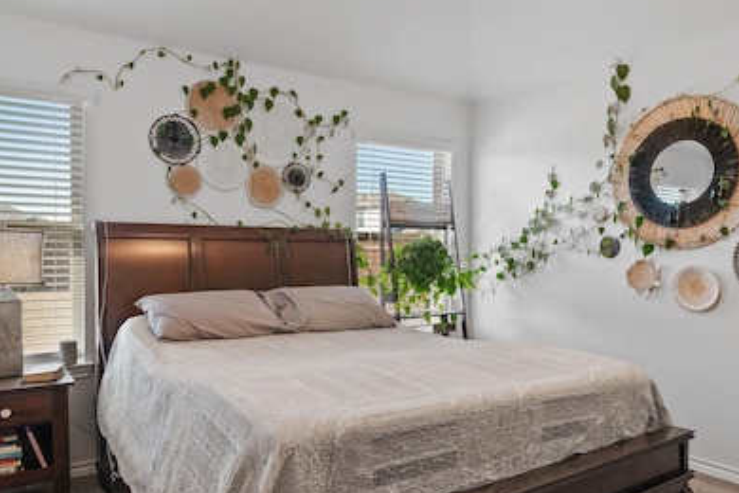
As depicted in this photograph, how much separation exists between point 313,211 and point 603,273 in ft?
6.94

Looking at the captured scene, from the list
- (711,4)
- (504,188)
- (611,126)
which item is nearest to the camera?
(711,4)

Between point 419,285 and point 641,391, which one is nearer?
point 641,391

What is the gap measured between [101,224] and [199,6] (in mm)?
1411

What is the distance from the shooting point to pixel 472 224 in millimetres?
5063

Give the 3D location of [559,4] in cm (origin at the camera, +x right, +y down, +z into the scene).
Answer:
(121, -153, 365)

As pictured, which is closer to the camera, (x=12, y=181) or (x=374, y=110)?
(x=12, y=181)

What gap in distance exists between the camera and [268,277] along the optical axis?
12.3 feet

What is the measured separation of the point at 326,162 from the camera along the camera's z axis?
4.23m

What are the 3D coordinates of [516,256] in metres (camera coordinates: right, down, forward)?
(1.20, 0.09, 4.60)

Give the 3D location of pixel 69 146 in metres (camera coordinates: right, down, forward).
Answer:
(-1.77, -0.58, 3.28)

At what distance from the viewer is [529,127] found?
456 cm

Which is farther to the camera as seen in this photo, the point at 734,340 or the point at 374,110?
the point at 374,110

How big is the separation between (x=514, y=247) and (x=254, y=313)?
241 cm

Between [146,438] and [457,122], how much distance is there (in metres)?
3.83

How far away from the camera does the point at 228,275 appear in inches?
142

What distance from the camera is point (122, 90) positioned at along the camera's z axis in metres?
3.44

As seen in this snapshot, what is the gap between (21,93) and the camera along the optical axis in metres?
3.12

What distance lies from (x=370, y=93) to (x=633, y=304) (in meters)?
2.48

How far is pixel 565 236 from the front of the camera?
166 inches

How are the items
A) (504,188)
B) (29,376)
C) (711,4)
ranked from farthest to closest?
(504,188) → (711,4) → (29,376)

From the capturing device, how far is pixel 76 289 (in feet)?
10.8

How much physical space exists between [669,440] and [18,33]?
12.4 feet
